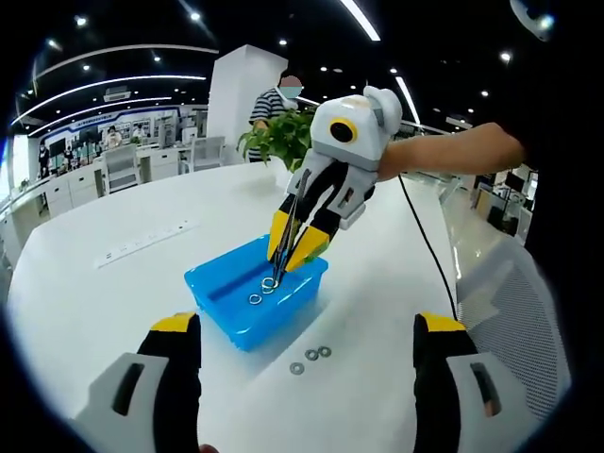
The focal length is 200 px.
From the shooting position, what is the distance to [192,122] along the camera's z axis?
13.802ft

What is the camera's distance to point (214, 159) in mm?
2403

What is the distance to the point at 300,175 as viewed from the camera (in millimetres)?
210

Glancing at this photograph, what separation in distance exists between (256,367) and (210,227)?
1.140ft

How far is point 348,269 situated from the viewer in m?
0.359

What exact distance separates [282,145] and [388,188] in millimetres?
709

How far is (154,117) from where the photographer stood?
364.0 cm

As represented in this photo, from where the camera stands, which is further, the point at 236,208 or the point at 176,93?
the point at 176,93

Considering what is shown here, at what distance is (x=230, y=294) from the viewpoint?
264 mm

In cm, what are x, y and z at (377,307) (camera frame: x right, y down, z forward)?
(11.2, 12.4, 27.8)

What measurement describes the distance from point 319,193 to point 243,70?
344.8cm

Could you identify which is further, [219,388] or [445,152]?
[445,152]

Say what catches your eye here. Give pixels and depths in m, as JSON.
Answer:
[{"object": "blue container", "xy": [222, 303], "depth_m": 0.246}, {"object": "green plant", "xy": [279, 142], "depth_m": 0.635}, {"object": "white power strip", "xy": [142, 243], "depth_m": 0.326}]

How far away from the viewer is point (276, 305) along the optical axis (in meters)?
0.202

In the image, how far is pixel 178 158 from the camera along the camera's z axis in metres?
2.091

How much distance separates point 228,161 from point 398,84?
13.146ft

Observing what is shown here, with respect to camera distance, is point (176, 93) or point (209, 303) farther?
point (176, 93)

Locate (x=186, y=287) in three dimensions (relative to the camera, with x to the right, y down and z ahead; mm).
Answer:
(-186, 94, 260)
